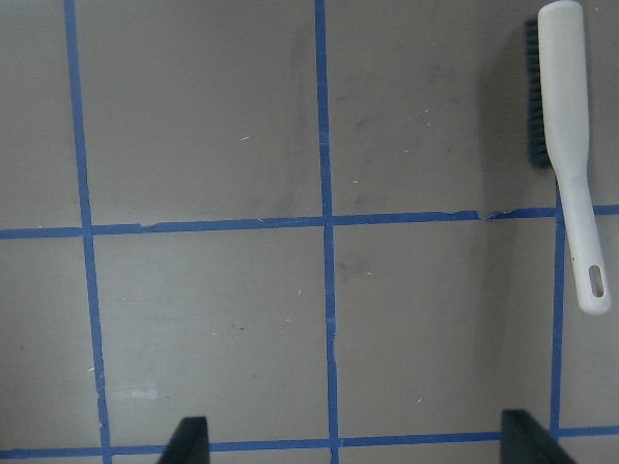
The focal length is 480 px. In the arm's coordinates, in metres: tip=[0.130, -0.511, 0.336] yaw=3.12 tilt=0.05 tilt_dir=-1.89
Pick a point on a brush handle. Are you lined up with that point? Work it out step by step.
Brush handle: at (593, 291)
Going straight down, the gripper lands at: (325, 289)
Offset right in the picture ≈ 0.231 m
Offset up in the picture ≈ 0.004 m
Picture right, in the arm's axes = (cos(yaw), sin(yaw)) = (cos(3.12), sin(3.12)) = (-1.000, 0.022)
Picture up, in the arm's axes = (-sin(yaw), cos(yaw)) = (-0.022, -1.000)
Move = offset right * picture right + offset up * picture up = 0.231 * (-1.000, 0.022) + 0.004 * (-0.022, -1.000) = (-0.231, 0.001) m
Goal = tip + move = (0.130, -0.511) + (-0.231, 0.001) = (-0.101, -0.510) m
Length of the move = sqrt((-0.231)^2 + 0.001^2) = 0.231 m
Lined up (within 0.02 m)? 0.231 >= 0.02, so no
